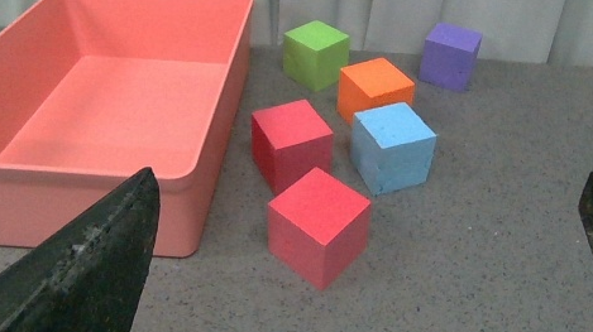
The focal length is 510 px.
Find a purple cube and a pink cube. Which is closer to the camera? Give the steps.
Purple cube: at (450, 44), depth ≈ 63.3 cm
Pink cube: at (317, 217), depth ≈ 38.6 cm
Comparison: 38.6 < 63.3
Answer: pink cube
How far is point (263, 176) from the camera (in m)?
0.50
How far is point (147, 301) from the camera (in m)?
0.38
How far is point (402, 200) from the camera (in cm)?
48.8
